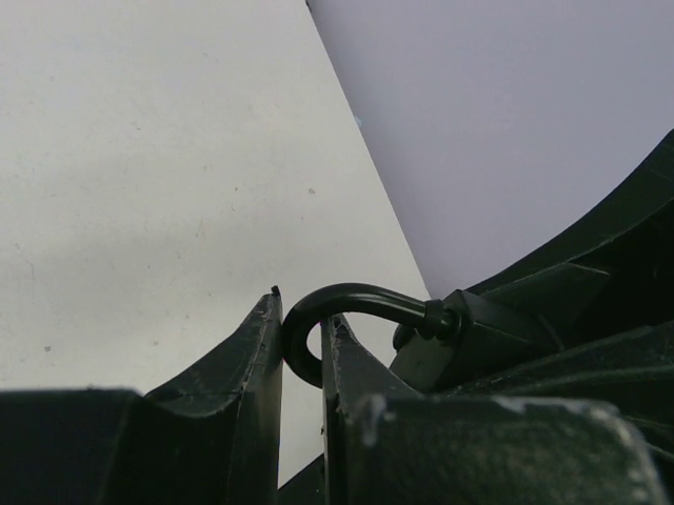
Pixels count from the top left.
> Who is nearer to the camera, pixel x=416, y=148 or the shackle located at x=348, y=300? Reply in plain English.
Going with the shackle located at x=348, y=300.
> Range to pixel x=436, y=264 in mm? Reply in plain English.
Its depth is about 816 millimetres.
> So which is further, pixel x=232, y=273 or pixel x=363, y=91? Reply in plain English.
Looks like pixel x=363, y=91.
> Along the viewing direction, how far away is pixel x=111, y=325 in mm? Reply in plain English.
I'd estimate 415 millimetres.
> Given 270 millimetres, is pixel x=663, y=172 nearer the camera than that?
yes
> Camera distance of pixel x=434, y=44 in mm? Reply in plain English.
Depth: 744 millimetres.
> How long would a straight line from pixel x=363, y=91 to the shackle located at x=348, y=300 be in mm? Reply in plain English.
They're about 778 millimetres apart.
